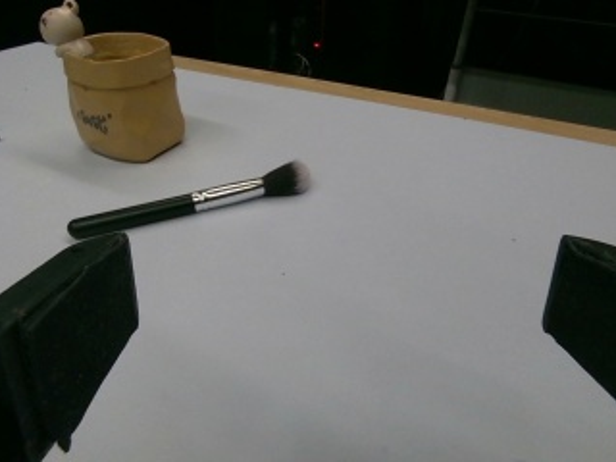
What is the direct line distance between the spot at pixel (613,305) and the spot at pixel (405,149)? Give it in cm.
About 27.8 cm, straight-line.
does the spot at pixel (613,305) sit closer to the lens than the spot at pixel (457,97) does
Yes
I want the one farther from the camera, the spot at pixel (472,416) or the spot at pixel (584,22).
The spot at pixel (584,22), by depth.
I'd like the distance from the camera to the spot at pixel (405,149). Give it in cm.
Roughly 33.9 cm.
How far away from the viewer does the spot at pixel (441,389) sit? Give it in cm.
Its depth is about 17.1 cm.
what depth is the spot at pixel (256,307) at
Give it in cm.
The camera is 20.5 cm from the spot at pixel (256,307).
